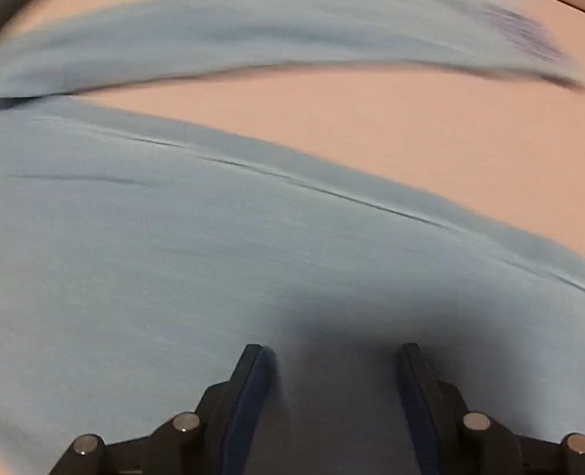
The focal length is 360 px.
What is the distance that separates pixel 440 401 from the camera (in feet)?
0.25

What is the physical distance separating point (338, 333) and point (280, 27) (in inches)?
6.85

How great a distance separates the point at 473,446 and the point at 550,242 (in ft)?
0.31

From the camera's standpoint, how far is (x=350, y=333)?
110 millimetres

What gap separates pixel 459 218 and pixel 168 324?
0.11 m

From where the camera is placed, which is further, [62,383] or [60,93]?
[60,93]

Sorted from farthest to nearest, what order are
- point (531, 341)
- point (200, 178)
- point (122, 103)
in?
point (122, 103) → point (200, 178) → point (531, 341)

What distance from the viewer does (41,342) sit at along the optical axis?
11.8cm

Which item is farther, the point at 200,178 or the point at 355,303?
the point at 200,178

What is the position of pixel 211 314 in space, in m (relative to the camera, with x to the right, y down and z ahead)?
(-0.028, 0.026, 0.118)

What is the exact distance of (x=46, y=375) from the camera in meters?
0.11

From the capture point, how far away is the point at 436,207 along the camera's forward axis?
0.407 ft

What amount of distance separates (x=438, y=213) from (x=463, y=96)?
0.229 ft

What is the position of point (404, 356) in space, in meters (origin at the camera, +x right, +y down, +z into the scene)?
(0.034, 0.036, 0.099)

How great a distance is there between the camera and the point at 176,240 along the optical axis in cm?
13.0

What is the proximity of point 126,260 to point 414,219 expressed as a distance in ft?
0.36

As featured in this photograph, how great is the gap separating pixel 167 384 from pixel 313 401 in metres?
0.05

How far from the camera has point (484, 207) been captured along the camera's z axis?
12.2 cm

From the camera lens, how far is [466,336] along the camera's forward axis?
0.346 ft

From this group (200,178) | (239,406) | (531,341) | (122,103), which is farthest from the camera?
(122,103)

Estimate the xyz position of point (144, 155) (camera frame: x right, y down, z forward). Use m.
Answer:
(-0.068, -0.038, 0.150)

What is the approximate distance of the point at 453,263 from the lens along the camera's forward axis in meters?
0.12

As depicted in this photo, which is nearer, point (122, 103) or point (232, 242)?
point (232, 242)
